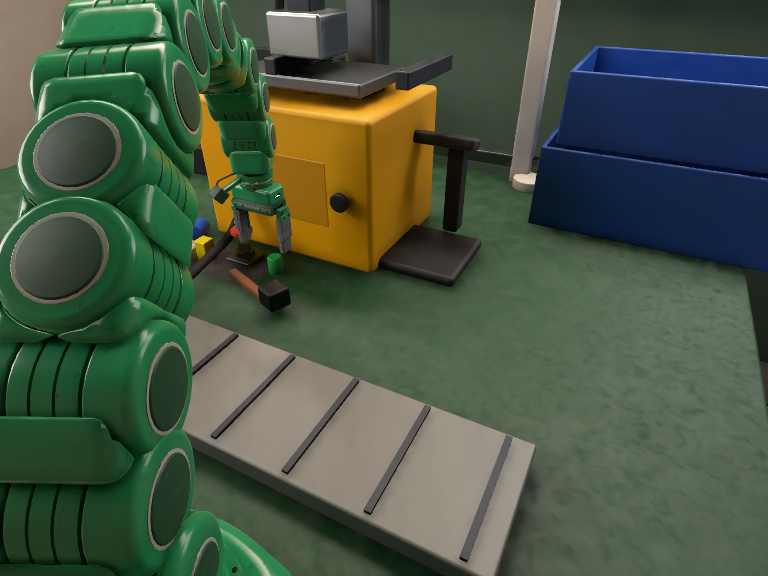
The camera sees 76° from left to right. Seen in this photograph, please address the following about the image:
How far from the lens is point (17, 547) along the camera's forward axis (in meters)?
0.32

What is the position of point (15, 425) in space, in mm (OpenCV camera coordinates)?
(-235, 88, 315)

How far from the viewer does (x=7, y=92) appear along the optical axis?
2407mm

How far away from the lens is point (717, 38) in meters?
1.56

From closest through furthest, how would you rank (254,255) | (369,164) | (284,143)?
(369,164) < (284,143) < (254,255)

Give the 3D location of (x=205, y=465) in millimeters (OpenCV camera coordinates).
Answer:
(-267, 266, 740)

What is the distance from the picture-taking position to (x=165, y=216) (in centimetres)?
38.5

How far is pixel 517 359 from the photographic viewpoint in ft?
3.05

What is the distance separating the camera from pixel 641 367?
913 millimetres

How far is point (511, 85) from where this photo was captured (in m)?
1.91

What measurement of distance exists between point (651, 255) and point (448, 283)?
1.805ft

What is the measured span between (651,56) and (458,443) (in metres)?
1.32

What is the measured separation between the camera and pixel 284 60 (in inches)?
43.16

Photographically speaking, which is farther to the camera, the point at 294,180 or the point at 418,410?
the point at 294,180

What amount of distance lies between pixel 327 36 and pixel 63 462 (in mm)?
989

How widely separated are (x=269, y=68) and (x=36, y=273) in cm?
89.0

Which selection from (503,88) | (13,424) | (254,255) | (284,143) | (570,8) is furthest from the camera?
(503,88)

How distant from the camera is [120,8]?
0.43 m

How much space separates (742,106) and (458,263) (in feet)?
2.27

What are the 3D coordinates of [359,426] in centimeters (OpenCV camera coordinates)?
(-3.7, 21.1, 75.2)

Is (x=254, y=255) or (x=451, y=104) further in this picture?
(x=451, y=104)

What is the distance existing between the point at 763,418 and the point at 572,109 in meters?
0.79

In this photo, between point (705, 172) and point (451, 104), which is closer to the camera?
point (705, 172)
